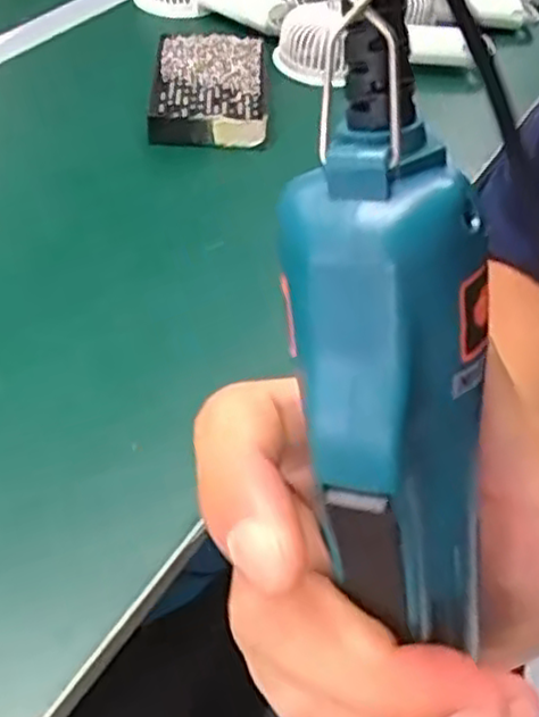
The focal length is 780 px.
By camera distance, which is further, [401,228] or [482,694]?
[482,694]

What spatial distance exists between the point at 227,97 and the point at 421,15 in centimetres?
22.0

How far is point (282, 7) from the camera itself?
665 mm

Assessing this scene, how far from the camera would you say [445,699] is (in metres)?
0.15

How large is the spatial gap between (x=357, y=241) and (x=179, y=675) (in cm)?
45.1

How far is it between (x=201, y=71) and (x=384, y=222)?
1.770 ft

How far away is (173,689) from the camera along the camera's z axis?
0.51 m

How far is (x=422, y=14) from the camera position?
0.69 m

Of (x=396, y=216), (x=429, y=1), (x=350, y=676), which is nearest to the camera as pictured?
(x=396, y=216)

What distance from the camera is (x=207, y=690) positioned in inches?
20.25

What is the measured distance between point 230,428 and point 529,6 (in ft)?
2.37

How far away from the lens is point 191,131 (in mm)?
562

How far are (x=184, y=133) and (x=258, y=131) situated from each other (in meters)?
0.06

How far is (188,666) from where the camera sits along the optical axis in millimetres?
515

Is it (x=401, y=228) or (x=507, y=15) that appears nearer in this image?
(x=401, y=228)

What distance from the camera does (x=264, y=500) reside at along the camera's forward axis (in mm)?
139

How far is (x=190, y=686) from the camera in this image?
51.1 cm

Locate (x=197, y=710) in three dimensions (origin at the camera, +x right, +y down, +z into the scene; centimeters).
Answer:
(-4.6, 22.3, 50.6)

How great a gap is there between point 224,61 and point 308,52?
0.240 ft

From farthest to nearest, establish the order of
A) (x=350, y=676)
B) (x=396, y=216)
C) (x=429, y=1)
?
(x=429, y=1) → (x=350, y=676) → (x=396, y=216)

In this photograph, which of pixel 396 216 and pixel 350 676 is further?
pixel 350 676

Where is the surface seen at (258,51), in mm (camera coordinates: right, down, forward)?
(-9, -254, 626)

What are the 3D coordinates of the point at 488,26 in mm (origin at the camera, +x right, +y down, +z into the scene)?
(204, -311, 717)
